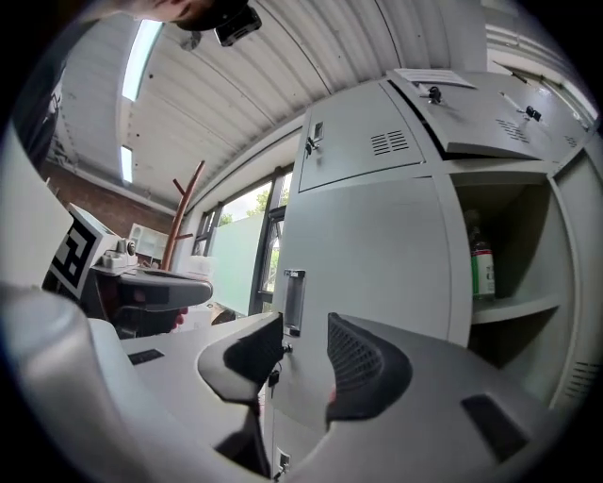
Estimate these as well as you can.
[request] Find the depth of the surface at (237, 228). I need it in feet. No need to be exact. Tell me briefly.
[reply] The depth is 7ft.
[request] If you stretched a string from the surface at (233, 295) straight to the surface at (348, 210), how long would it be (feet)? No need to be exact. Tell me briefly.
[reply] About 6ft.
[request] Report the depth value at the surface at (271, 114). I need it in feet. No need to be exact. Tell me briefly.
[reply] Around 4ft.
